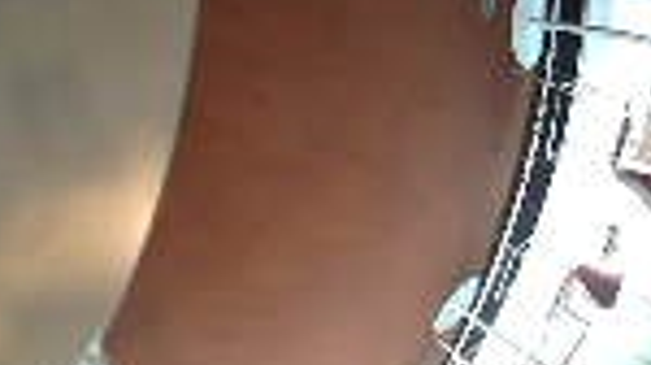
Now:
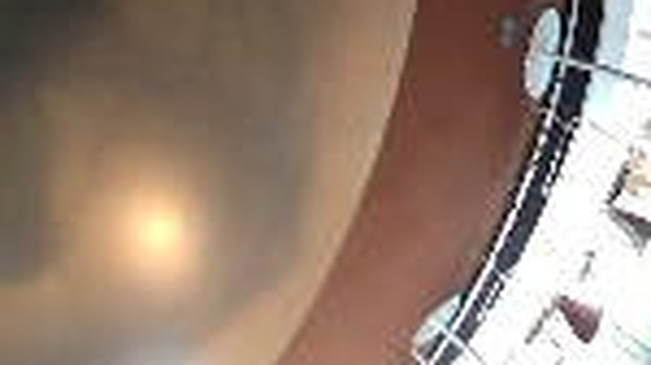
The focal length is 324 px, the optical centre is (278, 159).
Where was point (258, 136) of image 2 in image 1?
out of view
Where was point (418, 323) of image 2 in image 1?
[438, 307]
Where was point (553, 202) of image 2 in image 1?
[559, 169]
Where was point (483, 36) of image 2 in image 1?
[464, 11]
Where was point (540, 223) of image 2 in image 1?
[549, 192]
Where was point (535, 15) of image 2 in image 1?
out of view
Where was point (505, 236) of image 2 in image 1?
[516, 210]
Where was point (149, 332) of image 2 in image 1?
[53, 104]
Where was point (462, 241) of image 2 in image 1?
[471, 218]
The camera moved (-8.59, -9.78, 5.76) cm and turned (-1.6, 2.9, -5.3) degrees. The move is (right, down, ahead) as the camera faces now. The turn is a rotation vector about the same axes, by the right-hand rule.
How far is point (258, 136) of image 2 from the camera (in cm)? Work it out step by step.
Match in image 1: out of view, so can't triangulate
Estimated depth ≈ 7.9 cm
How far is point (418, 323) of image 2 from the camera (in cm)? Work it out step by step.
Match in image 1: (438, 307)
Lens distortion: too large to triangulate
Estimated depth ≈ 227.4 cm
